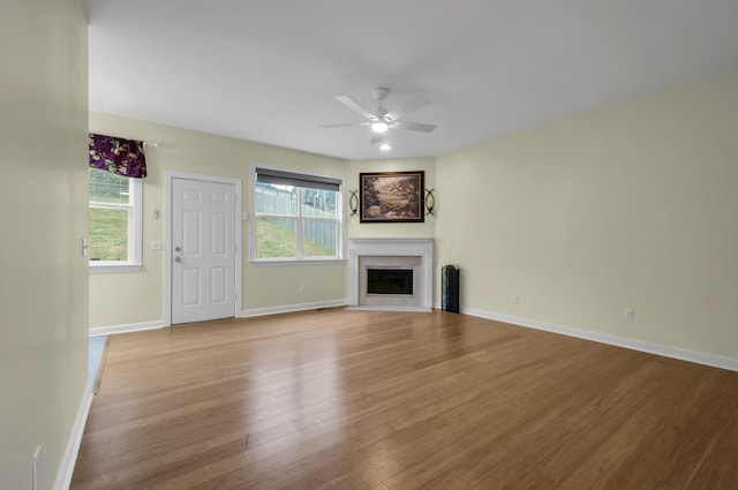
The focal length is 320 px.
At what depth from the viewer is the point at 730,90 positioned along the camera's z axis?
2955mm

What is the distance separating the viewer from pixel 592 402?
7.51 feet

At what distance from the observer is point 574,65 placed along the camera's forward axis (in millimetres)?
2850

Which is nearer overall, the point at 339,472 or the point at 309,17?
the point at 339,472

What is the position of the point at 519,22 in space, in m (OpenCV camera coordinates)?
(1.08, -1.60, 2.31)

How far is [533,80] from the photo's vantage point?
122 inches

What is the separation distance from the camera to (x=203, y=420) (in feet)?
6.69

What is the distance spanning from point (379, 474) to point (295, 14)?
113 inches

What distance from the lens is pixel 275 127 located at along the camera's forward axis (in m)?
4.36

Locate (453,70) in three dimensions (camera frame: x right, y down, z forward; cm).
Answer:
(78, -159, 295)

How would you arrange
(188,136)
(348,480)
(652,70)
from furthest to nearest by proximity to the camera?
(188,136) > (652,70) > (348,480)

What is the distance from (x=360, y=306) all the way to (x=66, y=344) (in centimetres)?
445

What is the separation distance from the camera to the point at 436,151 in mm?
5500

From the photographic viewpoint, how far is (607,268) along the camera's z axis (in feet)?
12.2

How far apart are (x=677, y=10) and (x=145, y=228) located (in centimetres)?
557

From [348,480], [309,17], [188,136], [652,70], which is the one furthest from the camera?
[188,136]

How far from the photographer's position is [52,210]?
4.70ft

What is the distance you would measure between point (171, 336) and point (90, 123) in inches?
106

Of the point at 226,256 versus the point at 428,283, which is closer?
the point at 226,256

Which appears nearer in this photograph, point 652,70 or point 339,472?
point 339,472

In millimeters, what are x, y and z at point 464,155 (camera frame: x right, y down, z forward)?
(1582, -1496, 5359)

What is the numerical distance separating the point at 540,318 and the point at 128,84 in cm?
547

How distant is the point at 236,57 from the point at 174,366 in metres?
2.79
